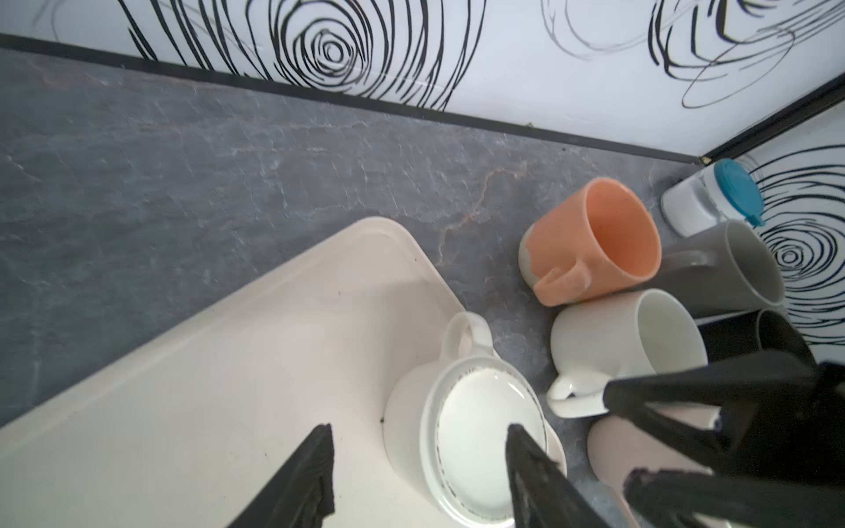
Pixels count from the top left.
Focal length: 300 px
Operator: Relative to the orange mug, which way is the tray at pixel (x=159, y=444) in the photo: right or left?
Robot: left
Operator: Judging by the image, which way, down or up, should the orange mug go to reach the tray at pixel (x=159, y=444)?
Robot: down
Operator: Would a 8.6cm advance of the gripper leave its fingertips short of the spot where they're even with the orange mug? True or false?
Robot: true
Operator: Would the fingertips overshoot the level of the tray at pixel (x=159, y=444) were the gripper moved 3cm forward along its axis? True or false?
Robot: false
